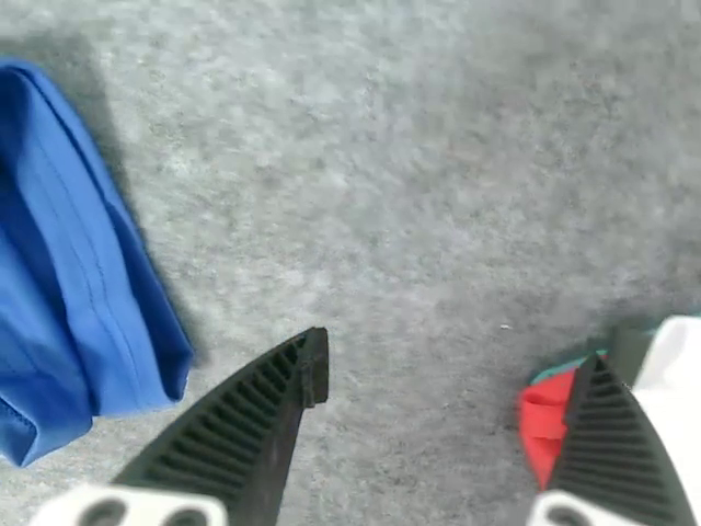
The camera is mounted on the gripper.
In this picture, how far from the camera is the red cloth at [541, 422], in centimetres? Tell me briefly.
Looking through the camera, the red cloth at [541, 422] is about 19.0 centimeters away.
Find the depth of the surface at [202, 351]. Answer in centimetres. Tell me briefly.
The camera is separated from the surface at [202, 351] by 19.6 centimeters.
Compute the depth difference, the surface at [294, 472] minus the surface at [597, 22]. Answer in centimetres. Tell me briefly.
Relative to the surface at [597, 22], the surface at [294, 472] is further back by 5.4 centimeters.
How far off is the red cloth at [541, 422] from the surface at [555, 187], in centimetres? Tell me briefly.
Between the surface at [555, 187] and the red cloth at [541, 422], the distance is 8.9 centimeters.
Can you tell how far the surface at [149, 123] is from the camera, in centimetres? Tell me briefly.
In this image, the depth of the surface at [149, 123] is roughly 17.1 centimeters.
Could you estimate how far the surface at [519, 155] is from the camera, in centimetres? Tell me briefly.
In this image, the depth of the surface at [519, 155] is roughly 17.5 centimeters.
